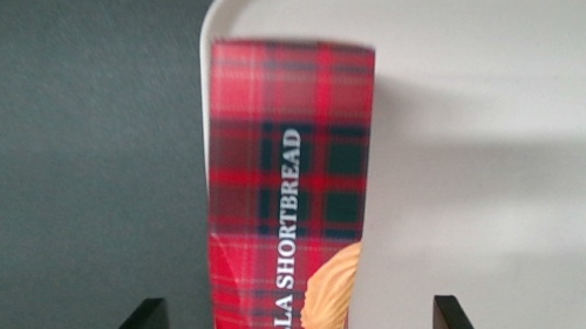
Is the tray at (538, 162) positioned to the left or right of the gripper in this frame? right
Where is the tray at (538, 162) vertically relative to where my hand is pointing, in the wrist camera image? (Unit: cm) up 4 centimeters
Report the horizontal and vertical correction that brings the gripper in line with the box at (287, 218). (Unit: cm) left 0 centimeters, up 4 centimeters
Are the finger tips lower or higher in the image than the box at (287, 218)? lower
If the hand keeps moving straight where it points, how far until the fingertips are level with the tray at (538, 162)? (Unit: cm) 7 centimeters
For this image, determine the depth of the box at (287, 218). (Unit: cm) 13 centimeters
